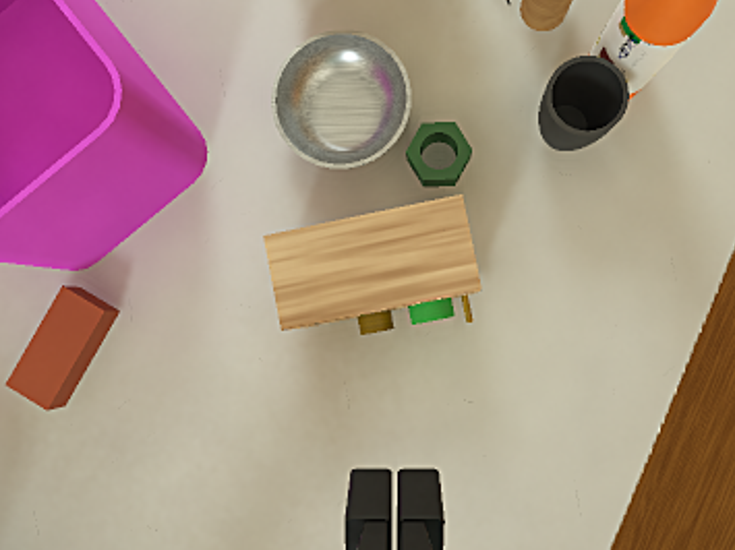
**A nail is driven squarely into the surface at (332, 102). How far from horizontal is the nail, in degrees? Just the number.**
90

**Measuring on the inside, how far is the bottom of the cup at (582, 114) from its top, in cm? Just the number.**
5.2

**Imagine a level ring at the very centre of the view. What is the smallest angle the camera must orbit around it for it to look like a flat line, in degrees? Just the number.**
82

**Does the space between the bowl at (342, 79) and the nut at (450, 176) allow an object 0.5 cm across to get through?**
Yes

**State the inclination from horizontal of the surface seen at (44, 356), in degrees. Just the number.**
0

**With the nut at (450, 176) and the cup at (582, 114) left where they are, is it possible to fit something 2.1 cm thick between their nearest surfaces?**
Yes

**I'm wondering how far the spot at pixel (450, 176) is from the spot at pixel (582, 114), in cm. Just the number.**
10.4

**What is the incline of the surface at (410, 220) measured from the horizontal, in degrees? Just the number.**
0

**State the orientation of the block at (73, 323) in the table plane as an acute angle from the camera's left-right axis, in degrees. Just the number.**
60

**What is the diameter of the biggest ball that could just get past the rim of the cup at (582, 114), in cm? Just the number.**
4.2

